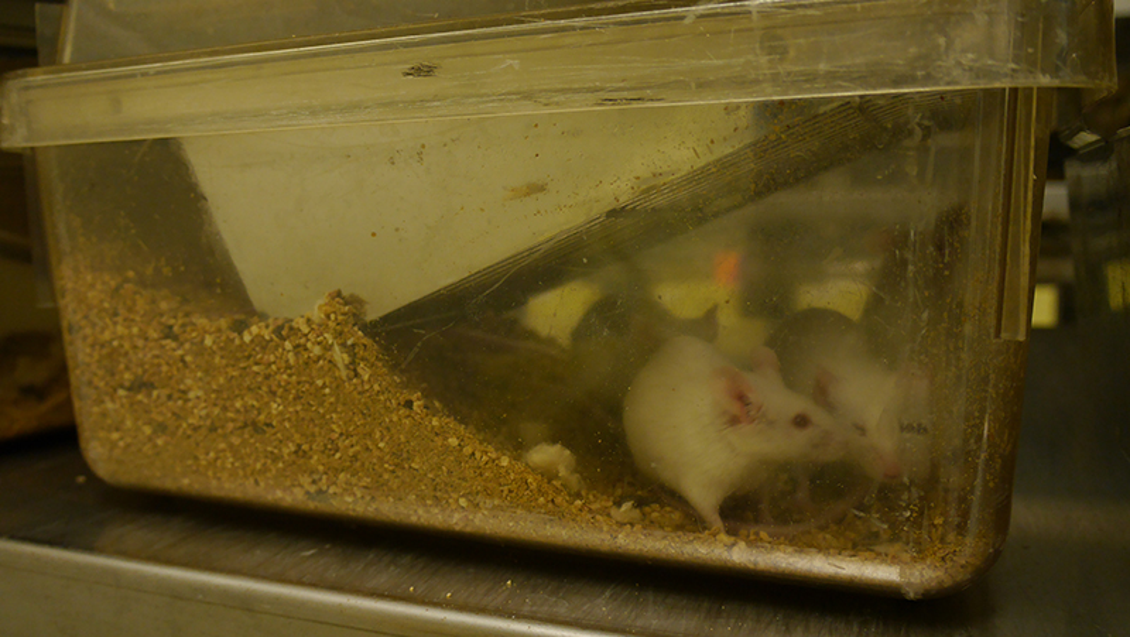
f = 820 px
Prompt: what is distance of the white mouse seen at column 721, row 424 to the camera
Use m. No need to be exact. Just the number.
Response: 0.26

